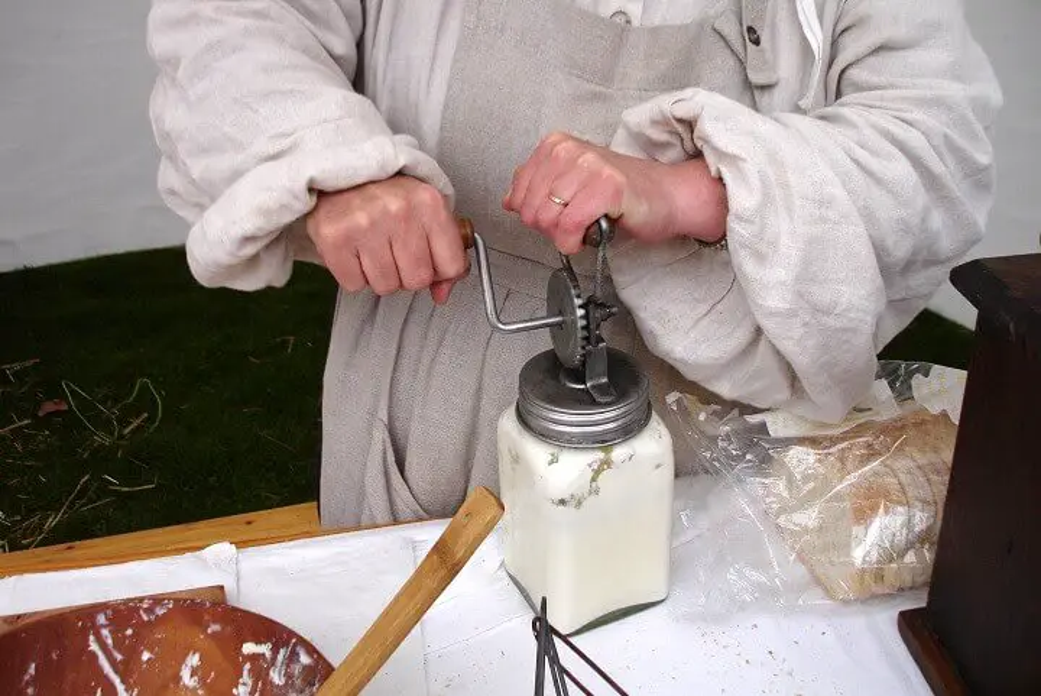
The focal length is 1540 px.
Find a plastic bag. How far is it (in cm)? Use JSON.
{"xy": [817, 495], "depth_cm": 114.9}
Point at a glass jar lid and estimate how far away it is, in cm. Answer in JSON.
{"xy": [577, 407], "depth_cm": 101.1}
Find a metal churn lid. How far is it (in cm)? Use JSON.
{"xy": [576, 359], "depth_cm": 102.4}
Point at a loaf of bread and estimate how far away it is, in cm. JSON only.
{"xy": [865, 502], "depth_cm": 112.2}
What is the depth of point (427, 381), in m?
1.27
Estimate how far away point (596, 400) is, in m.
1.02
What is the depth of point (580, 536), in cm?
103.4
